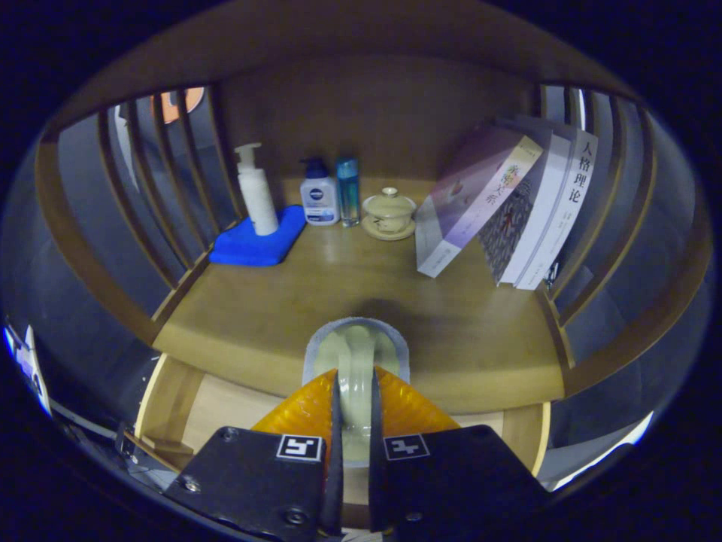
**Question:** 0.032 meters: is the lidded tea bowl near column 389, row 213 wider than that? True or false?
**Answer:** True

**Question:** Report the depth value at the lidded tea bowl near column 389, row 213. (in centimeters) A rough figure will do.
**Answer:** 34

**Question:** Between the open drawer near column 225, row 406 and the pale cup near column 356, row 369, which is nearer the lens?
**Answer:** pale cup

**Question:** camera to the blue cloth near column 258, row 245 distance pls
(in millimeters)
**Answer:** 352

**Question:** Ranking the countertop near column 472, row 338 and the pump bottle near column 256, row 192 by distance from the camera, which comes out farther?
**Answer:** pump bottle

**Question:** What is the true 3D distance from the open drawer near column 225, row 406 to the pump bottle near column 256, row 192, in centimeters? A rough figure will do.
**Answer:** 40

